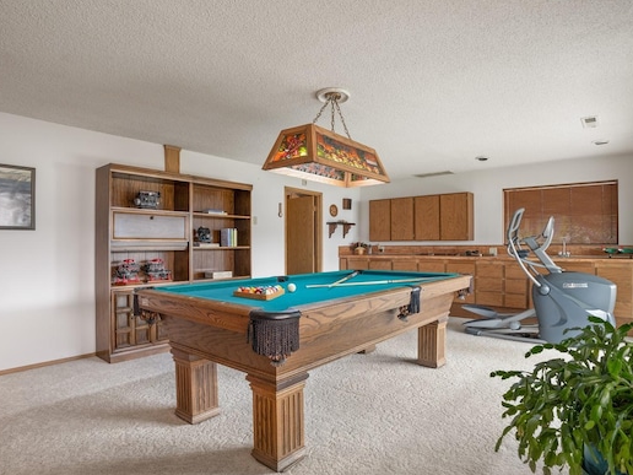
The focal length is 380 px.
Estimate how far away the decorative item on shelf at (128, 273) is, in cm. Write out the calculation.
Edges: (113, 278), (141, 278)
Real span ≈ 29.5 cm
Span in the image = 141 - 113 = 28 px
Distance = focal length × real span / span in the image = 380 × 29.5 / 28 = 400.4 cm
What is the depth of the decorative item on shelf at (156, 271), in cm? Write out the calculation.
Edges: (141, 270), (171, 270)
Real span ≈ 33.3 cm
Span in the image = 171 - 141 = 30 px
Distance = focal length × real span / span in the image = 380 × 33.3 / 30 = 421.8 cm
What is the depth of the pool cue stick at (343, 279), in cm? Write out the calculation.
Edges: (330, 286), (360, 271)
Real span ≈ 31.5 cm
Span in the image = √((360 - 330)² + (286 - 271)²) = 34 px
Distance = focal length × real span / span in the image = 380 × 31.5 / 34 = 352.1 cm
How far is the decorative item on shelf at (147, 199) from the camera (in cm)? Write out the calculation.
Edges: (134, 199), (161, 200)
Real span ≈ 28.9 cm
Span in the image = √((161 - 134)² + (200 - 199)²) = 27 px
Distance = focal length × real span / span in the image = 380 × 28.9 / 27 = 406.7 cm
